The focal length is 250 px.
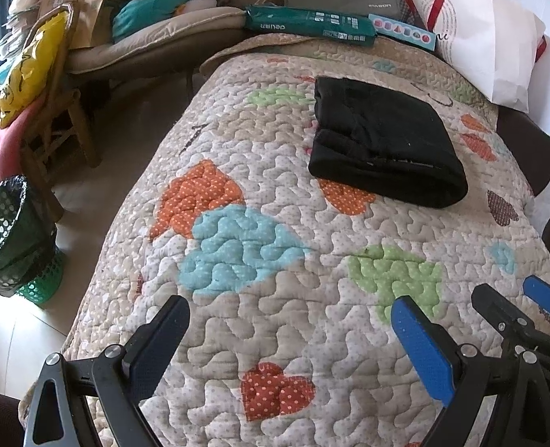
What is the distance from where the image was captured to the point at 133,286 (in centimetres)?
17.5

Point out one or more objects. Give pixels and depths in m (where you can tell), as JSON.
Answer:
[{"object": "quilted heart-pattern bedspread", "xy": [276, 318], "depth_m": 0.162}, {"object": "green basket", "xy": [5, 229]}, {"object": "wooden chair", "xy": [49, 124]}]

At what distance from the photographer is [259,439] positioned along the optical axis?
4.40 inches

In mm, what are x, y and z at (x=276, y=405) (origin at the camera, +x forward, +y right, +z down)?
(126, -1, 113)

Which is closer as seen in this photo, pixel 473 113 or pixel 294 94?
pixel 294 94

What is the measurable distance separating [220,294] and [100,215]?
651 mm

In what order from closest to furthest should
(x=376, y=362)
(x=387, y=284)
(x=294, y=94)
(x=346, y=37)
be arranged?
(x=376, y=362), (x=387, y=284), (x=294, y=94), (x=346, y=37)

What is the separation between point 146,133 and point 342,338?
0.962 metres

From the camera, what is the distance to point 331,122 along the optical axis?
0.769ft

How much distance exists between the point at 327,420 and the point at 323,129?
0.252 meters

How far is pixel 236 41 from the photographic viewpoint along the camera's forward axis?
1.633ft

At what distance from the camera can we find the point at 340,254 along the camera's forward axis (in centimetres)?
19.9

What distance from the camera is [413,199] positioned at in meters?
0.243

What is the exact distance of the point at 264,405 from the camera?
0.124m

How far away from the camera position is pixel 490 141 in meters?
0.358

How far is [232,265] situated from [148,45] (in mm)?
582

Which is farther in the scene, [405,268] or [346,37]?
[346,37]

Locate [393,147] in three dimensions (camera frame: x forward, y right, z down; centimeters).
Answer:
(22.2, 11.8, -7.7)
